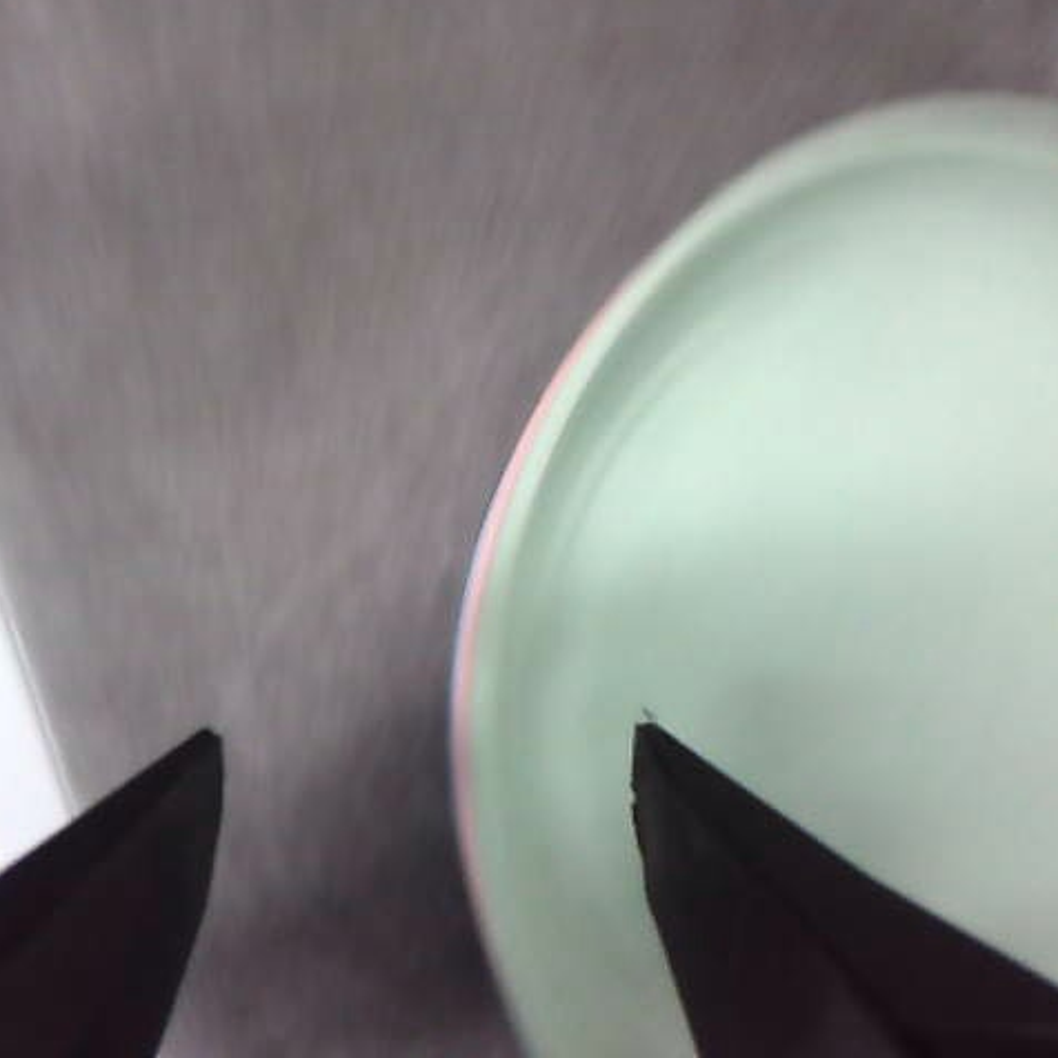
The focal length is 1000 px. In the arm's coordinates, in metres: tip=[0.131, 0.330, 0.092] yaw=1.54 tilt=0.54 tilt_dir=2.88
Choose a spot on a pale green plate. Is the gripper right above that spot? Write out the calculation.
Pale green plate: at (805, 514)
Going straight down, the gripper lands at: (377, 729)
Offset right in the image ≈ 0.087 m
Offset up in the image ≈ 0.044 m
Image right, in the arm's axes = (cos(yaw), sin(yaw)) = (cos(1.54), sin(1.54)) = (0.031, 1.000)
Image up, in the arm's axes = (-sin(yaw), cos(yaw)) = (-1.000, 0.031)
Move = offset right × image right + offset up × image up = 0.087 × (0.031, 1.000) + 0.044 × (-1.000, 0.031) = (-0.041, 0.088) m
Goal = tip + move = (0.131, 0.330) + (-0.041, 0.088) = (0.090, 0.418) m
Length of the move = √((-0.041)² + 0.088²) = 0.097 m
Lined up (within 0.02 m)? 0.097 ≥ 0.02, so no
